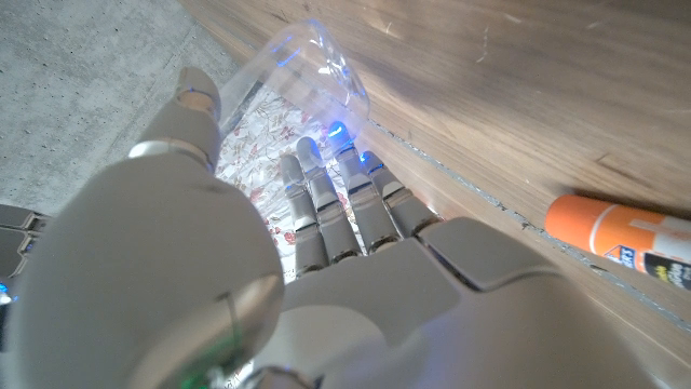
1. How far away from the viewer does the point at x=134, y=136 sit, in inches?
around 29.3 in
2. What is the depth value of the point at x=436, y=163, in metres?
around 0.279 m
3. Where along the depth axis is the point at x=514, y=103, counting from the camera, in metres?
around 0.127 m
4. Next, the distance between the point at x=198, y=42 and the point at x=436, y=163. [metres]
around 0.803 m
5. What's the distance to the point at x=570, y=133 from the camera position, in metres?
around 0.118 m
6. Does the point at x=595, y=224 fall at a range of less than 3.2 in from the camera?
no
